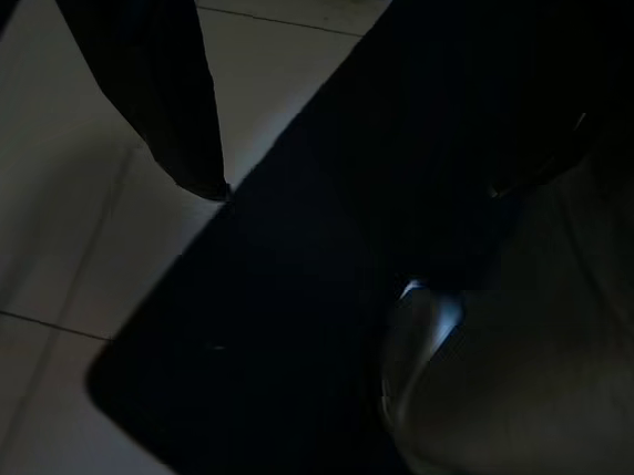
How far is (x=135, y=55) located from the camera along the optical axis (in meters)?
0.069

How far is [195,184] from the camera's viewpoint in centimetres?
10.5

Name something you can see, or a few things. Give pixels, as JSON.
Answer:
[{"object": "tiled floor", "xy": [59, 249]}, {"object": "dark mat", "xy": [303, 305]}]

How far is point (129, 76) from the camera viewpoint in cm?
7.3

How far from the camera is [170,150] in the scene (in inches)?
3.56

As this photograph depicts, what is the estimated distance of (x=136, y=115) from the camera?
3.22 inches

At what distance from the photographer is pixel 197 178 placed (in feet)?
0.335

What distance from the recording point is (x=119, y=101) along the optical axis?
79mm
